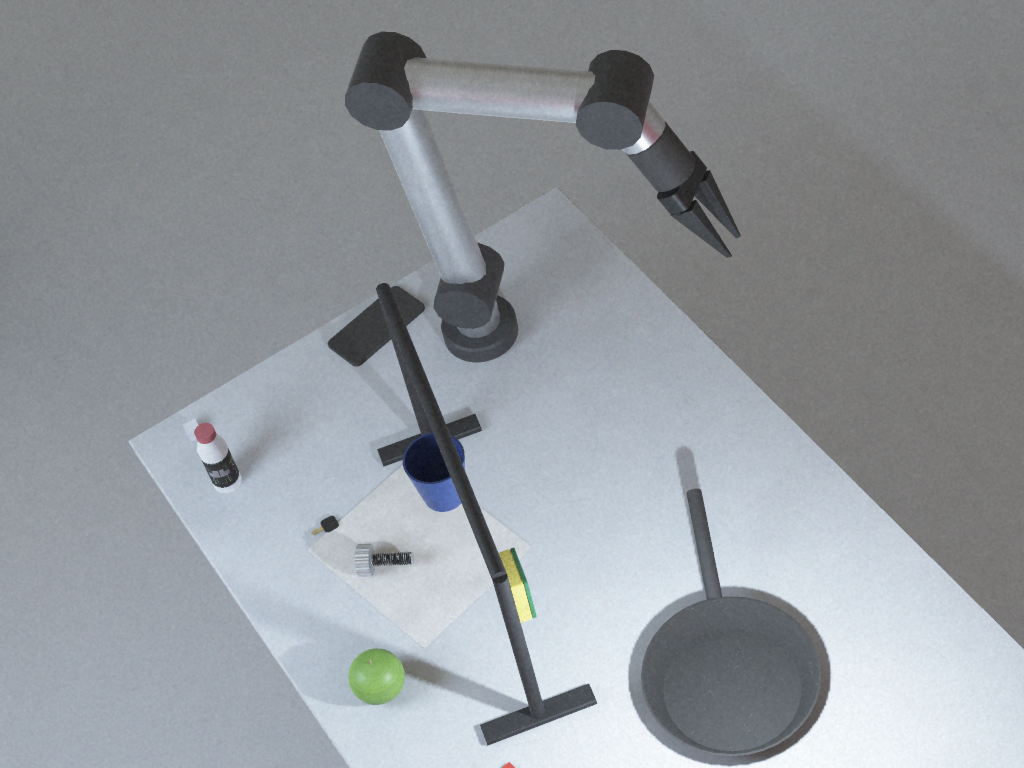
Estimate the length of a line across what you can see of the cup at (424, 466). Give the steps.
Actual span ~ 9.9 cm
Endpoints: (414, 440), (442, 511)
Apparent span = sqrt((442 - 414)**2 + (511 - 440)**2) = 76 px
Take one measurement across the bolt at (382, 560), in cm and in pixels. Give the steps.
Actual span ~ 8.4 cm
Endpoints: (355, 560), (413, 560)
Apparent span = 413 - 355 = 58 px
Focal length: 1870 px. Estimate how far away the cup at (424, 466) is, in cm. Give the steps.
Distance = focal length * actual span / apparent span = 1870 * 9.9 / 76 = 243.6 cm
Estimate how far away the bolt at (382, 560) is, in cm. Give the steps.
Distance = focal length * actual span / apparent span = 1870 * 8.4 / 58 = 270.8 cm
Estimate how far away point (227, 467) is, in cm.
282.1
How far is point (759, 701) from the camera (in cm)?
252.0
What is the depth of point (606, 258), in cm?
303.9
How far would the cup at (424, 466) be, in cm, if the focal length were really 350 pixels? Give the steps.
Distance = focal length * actual span / apparent span = 350 * 9.9 / 76 = 45.6 cm
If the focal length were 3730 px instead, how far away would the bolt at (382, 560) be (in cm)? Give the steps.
Distance = focal length * actual span / apparent span = 3730 * 8.4 / 58 = 540.2 cm
